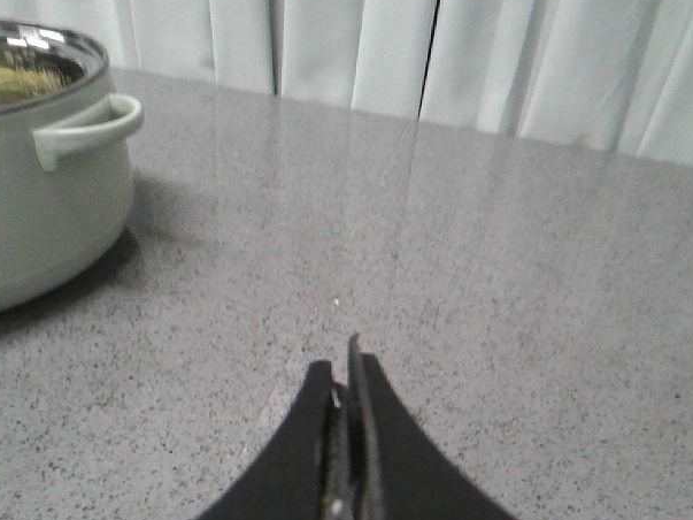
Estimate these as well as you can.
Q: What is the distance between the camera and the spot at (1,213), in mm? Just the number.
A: 314
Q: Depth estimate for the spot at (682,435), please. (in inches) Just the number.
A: 13.2
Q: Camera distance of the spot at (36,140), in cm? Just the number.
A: 31.0
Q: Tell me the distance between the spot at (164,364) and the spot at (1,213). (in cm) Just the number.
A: 12.4
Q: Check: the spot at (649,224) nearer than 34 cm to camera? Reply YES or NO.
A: NO.
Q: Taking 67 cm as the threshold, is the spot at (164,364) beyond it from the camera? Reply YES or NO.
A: NO.
